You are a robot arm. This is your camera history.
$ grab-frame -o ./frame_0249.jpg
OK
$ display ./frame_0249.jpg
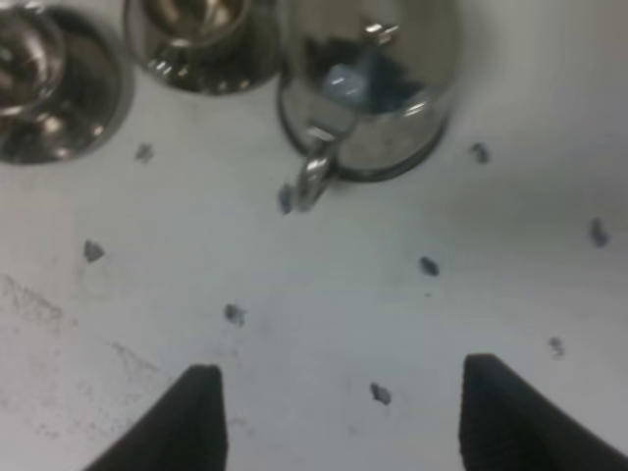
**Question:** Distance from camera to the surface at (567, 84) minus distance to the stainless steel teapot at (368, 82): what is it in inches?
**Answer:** ~3.9 inches

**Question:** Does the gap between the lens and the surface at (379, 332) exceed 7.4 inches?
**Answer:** Yes

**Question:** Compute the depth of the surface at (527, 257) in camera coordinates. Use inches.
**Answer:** ~12.8 inches

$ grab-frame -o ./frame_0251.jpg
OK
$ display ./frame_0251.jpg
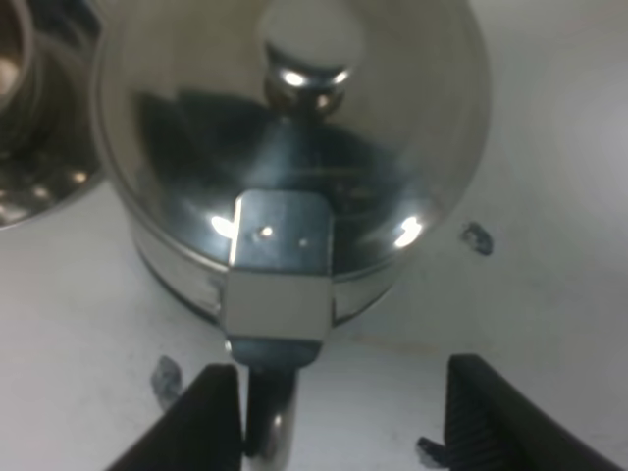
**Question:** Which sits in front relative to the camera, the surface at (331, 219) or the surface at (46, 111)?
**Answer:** The surface at (331, 219)

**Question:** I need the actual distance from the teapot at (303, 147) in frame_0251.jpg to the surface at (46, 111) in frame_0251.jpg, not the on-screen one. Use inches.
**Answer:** ~4.5 inches

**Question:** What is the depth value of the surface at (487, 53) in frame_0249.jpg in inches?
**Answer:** ~13.4 inches

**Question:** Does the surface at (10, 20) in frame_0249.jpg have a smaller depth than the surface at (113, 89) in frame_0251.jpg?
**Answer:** No

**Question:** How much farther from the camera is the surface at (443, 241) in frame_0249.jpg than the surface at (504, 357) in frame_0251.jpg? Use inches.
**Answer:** 5.0 inches

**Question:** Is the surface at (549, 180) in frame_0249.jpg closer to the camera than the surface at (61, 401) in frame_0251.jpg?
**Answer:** No

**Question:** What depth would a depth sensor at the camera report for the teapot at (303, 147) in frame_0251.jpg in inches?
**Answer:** ~4.1 inches

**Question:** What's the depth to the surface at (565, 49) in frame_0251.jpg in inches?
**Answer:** ~8.6 inches

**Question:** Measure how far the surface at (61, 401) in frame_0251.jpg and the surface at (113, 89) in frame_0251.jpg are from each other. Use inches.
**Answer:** ~4.5 inches

